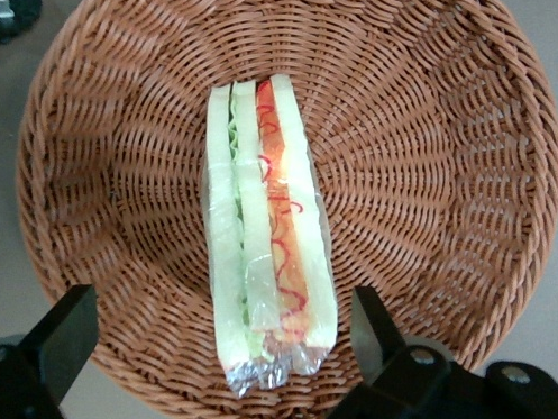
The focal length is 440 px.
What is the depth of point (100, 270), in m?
0.262
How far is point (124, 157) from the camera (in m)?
0.276
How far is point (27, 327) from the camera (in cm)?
29.8
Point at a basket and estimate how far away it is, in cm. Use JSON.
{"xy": [437, 105], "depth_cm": 27.1}
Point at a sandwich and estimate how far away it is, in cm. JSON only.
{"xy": [268, 228], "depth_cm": 19.5}
